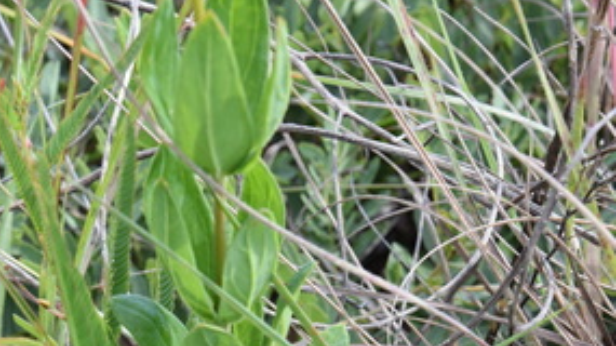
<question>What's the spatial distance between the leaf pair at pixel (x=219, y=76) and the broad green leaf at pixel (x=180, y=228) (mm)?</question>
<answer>About 68 millimeters, straight-line.</answer>
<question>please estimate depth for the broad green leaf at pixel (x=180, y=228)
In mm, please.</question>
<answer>Somewhere near 571 millimeters.</answer>
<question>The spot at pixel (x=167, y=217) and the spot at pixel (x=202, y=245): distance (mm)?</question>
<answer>That's roughly 18 millimeters.</answer>
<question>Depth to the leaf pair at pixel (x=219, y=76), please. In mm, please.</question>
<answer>514 millimeters or so.</answer>
